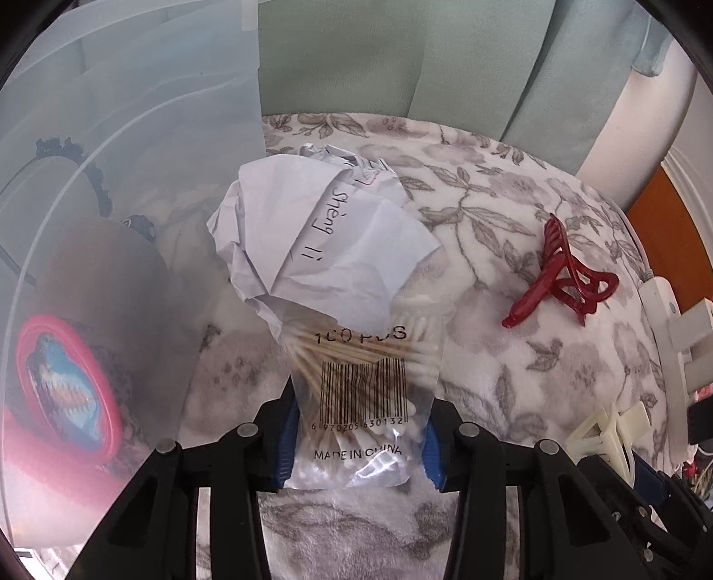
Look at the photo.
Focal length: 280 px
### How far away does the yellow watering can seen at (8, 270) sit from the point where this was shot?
Yellow watering can not visible

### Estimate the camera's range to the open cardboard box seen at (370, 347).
Not visible

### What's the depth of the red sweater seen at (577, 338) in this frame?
Not in this picture

